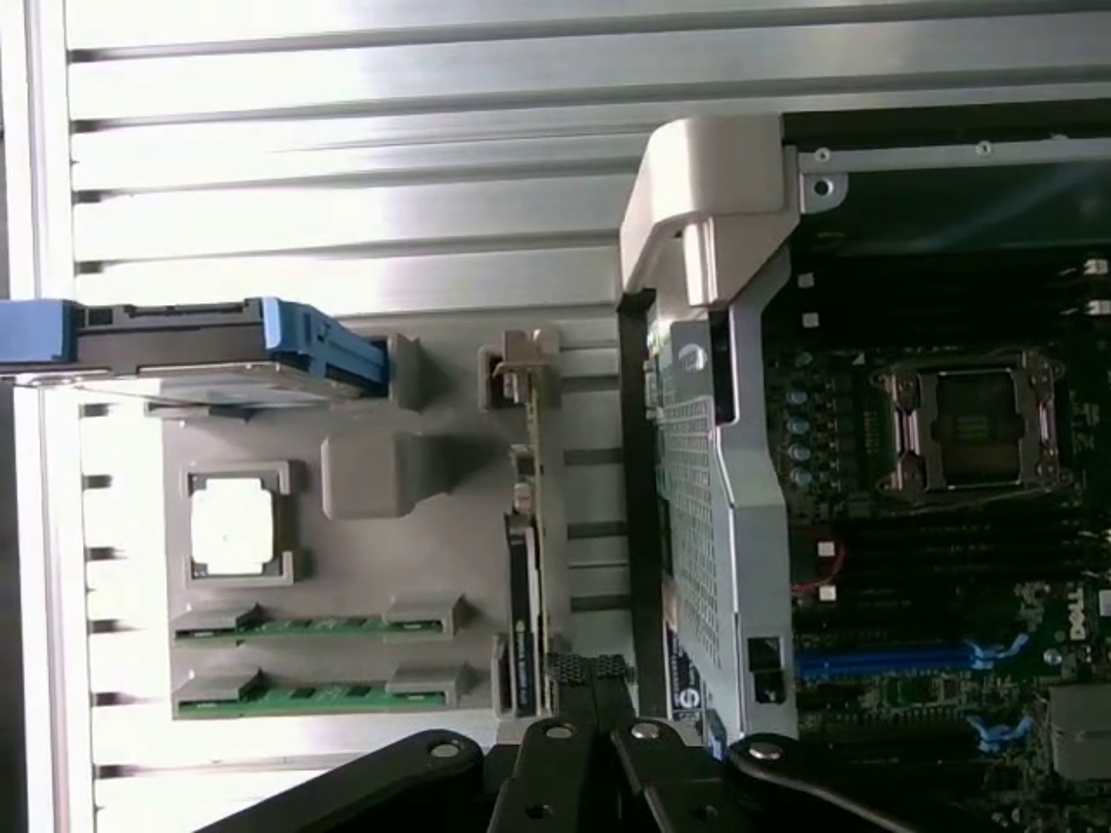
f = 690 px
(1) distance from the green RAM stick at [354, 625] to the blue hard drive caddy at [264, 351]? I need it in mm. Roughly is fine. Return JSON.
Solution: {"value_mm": 182}
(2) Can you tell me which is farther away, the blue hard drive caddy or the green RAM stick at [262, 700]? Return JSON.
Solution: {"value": "green RAM stick"}
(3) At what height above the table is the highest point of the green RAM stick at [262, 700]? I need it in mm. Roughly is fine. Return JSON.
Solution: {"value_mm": 30}
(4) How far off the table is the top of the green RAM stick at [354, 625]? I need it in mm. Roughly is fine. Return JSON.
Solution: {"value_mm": 30}
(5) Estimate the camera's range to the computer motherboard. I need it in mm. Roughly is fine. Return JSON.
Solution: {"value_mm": 350}
